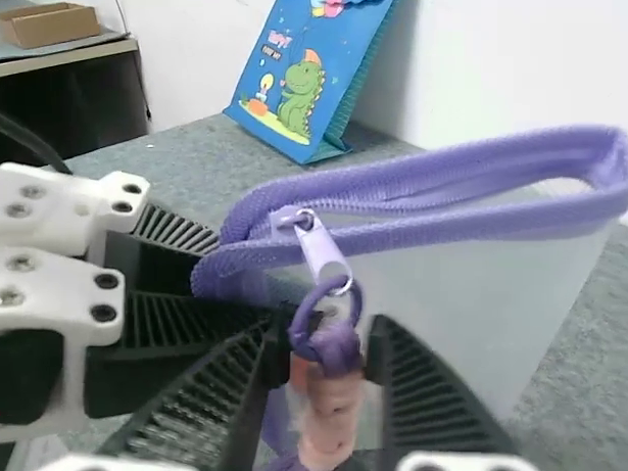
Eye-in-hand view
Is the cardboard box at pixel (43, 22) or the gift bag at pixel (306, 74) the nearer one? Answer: The gift bag
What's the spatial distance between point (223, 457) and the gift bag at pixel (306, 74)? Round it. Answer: Around 57 cm
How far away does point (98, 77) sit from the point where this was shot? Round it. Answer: Around 126 cm
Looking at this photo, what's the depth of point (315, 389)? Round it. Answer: Around 14 cm
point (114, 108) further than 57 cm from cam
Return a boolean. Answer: True
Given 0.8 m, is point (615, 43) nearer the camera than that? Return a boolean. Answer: True
